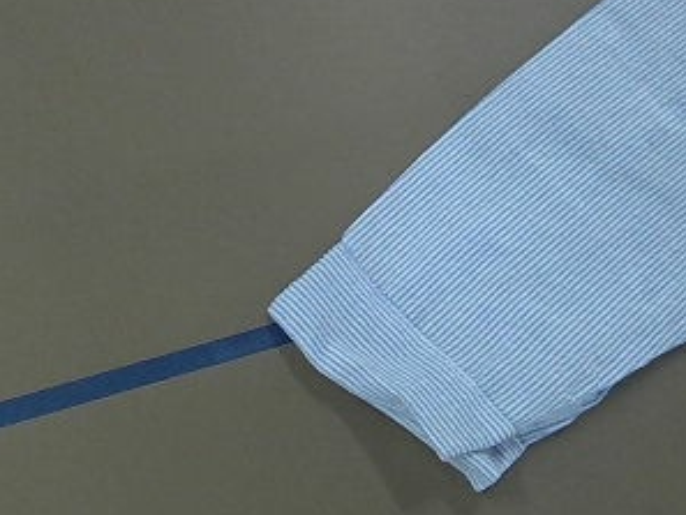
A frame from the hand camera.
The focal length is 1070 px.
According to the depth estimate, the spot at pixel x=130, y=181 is 0.451 m from the camera.
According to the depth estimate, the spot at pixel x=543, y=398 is 0.444 m from the camera.
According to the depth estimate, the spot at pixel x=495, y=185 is 0.475 m from the camera.
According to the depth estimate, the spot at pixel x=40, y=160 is 0.446 m from the camera.
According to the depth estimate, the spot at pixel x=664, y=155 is 0.494 m from the camera.
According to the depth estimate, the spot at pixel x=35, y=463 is 0.415 m from the camera.
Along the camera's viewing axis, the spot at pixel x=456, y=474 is 0.444 m out.
